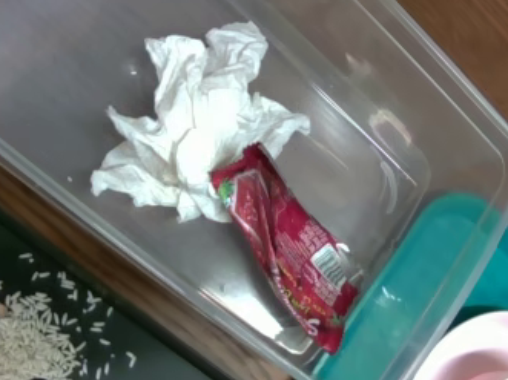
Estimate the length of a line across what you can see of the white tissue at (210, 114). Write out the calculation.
Actual size ≈ 12.3 cm
Opposite edges: (179, 214), (239, 24)
Apparent size = √((239 - 179)² + (214 - 24)²) = 199 px
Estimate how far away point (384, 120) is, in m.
0.363
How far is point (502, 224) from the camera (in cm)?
27.9
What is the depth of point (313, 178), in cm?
35.0
